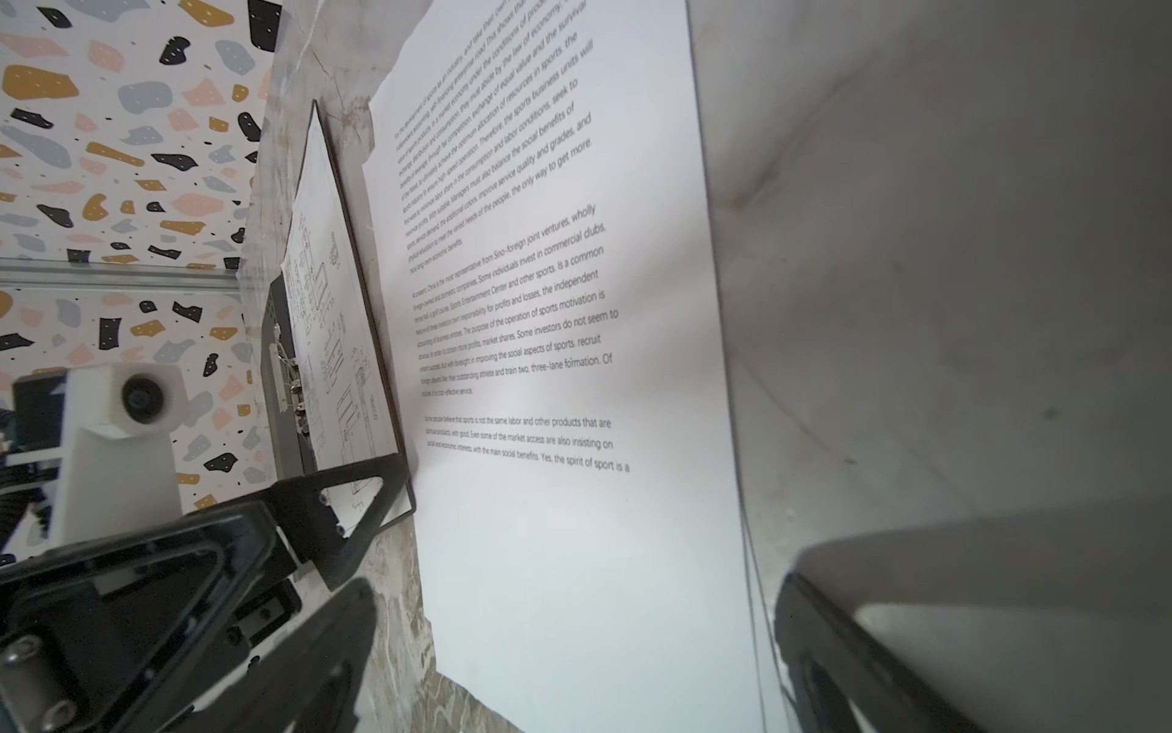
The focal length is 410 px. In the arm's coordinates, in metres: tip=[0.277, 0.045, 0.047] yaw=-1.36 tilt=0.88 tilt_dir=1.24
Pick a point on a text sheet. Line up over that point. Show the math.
Text sheet: at (557, 317)
Spot straight below the gripper: (664, 540)
Offset right in the image ≈ -0.043 m
Offset up in the image ≈ 0.061 m
Image right, in the arm's axes = (cos(yaw), sin(yaw)) = (cos(-1.36), sin(-1.36)) = (0.209, -0.978)
Image up, in the arm's axes = (-sin(yaw), cos(yaw)) = (0.978, 0.209)
Move = offset right × image right + offset up × image up = -0.043 × (0.209, -0.978) + 0.061 × (0.978, 0.209) = (0.051, 0.055) m
Goal = tip + move = (0.277, 0.045) + (0.051, 0.055) = (0.328, 0.100) m
Distance to move = √(0.051² + 0.055²) = 0.075 m
Already lined up (within 0.02 m)? 0.075 ≥ 0.02, so no
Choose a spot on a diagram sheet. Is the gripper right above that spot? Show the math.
Diagram sheet: at (330, 305)
Spot straight below the gripper: (664, 540)
Offset right in the image ≈ -0.317 m
Offset up in the image ≈ 0.079 m
Image right, in the arm's axes = (cos(yaw), sin(yaw)) = (cos(-1.36), sin(-1.36)) = (0.209, -0.978)
Image up, in the arm's axes = (-sin(yaw), cos(yaw)) = (0.978, 0.209)
Move = offset right × image right + offset up × image up = -0.317 × (0.209, -0.978) + 0.079 × (0.978, 0.209) = (0.011, 0.327) m
Goal = tip + move = (0.277, 0.045) + (0.011, 0.327) = (0.288, 0.372) m
Distance to move = √(0.011² + 0.327²) = 0.327 m
Lined up (within 0.02 m)? 0.327 ≥ 0.02, so no
